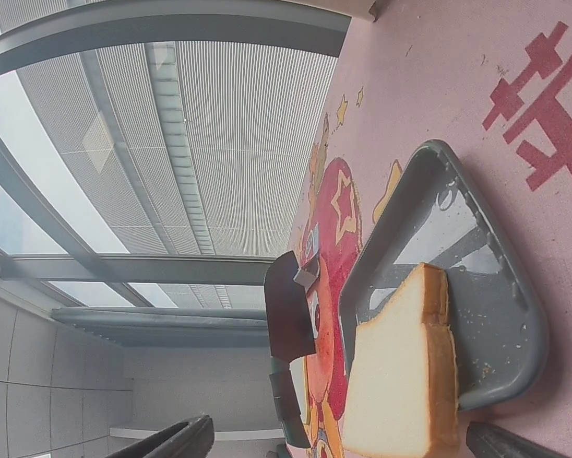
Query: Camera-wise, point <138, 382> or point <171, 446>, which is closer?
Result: point <171, 446>
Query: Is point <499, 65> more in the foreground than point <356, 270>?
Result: yes
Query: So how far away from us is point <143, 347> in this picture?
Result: 138.2 inches
